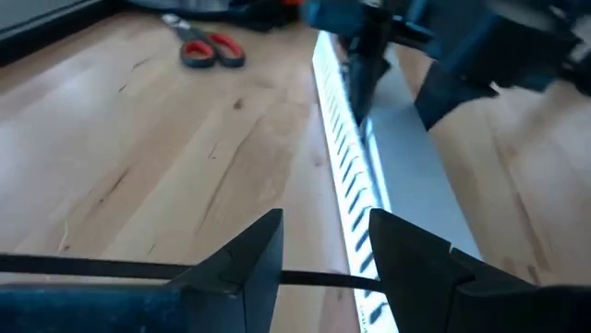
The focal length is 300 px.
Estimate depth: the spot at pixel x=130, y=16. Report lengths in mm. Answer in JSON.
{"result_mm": 381}

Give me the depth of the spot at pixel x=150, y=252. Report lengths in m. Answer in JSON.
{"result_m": 0.179}

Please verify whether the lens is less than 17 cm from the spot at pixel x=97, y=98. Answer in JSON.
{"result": false}

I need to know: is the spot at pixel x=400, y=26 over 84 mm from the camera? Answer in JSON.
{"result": true}

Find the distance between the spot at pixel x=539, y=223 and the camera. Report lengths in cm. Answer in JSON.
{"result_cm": 26.6}

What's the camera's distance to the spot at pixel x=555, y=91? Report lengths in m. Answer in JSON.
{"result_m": 0.502}

